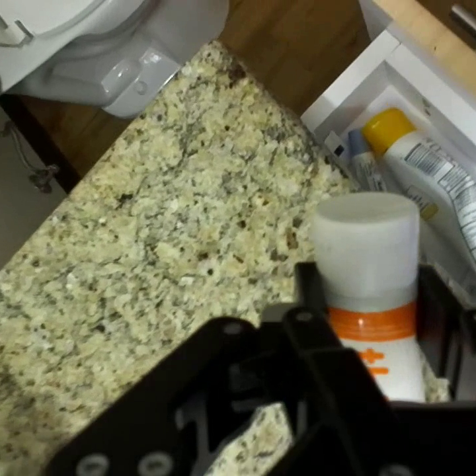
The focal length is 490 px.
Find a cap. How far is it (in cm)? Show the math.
Location: (389, 124)
Opposite edges: (369, 142), (405, 115)
Size in pixels = √((405 − 369)² + (142 − 115)²) = 45 px
Real size ≈ 3.5 cm
Depth = focal length × real size ÷ size in pixels = 490 × 3.5 ÷ 45 = 38.1 cm
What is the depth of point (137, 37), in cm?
111.6
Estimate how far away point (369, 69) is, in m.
0.366
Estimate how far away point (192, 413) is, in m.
0.095
